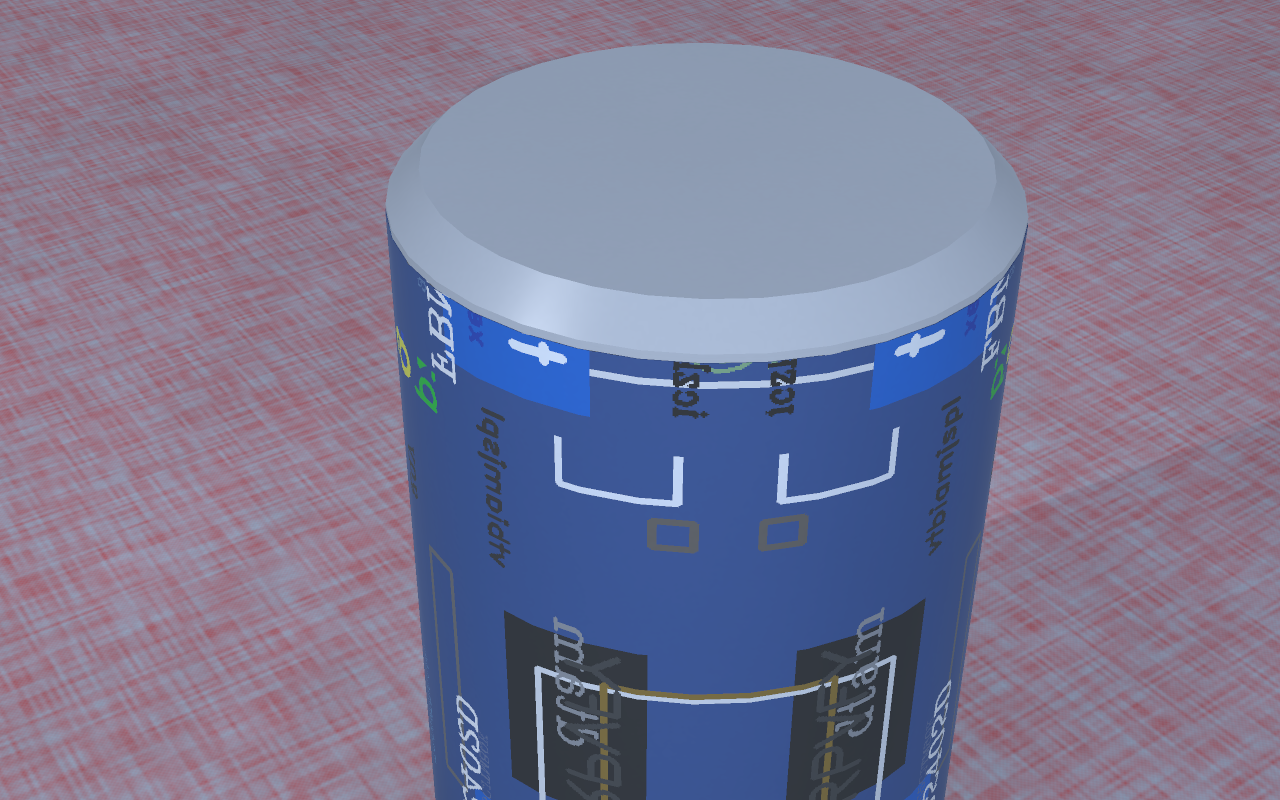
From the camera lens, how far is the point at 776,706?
0.657 feet

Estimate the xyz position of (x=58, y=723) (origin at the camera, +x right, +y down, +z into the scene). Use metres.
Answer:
(-0.093, 0.052, 0.278)

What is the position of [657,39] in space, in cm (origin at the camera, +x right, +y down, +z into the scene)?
(0.5, -10.6, 51.5)

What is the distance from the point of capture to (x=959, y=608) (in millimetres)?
215

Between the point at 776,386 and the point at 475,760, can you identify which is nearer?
the point at 776,386

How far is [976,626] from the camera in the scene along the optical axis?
0.981 ft

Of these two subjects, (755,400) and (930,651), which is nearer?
(755,400)

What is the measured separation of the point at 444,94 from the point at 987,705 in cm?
26.4

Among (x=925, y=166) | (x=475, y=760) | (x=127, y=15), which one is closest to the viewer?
(x=925, y=166)

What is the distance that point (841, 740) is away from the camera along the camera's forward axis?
0.207 meters

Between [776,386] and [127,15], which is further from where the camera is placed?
[127,15]

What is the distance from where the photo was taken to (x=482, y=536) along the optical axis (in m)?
0.198

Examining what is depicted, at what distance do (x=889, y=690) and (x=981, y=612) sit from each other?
0.099 meters

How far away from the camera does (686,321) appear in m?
0.173

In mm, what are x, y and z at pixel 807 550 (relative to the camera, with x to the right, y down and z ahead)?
(18, 16, 188)

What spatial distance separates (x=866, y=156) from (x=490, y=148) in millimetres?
43

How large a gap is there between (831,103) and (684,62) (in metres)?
0.022

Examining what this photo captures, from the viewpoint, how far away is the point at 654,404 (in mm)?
177

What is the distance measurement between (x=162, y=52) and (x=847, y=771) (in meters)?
0.366

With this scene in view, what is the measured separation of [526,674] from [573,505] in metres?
0.028

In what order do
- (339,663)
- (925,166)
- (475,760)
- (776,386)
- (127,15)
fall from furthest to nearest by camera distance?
(127,15)
(339,663)
(475,760)
(925,166)
(776,386)

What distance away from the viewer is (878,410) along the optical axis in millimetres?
181

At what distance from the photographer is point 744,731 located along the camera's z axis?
7.93 inches
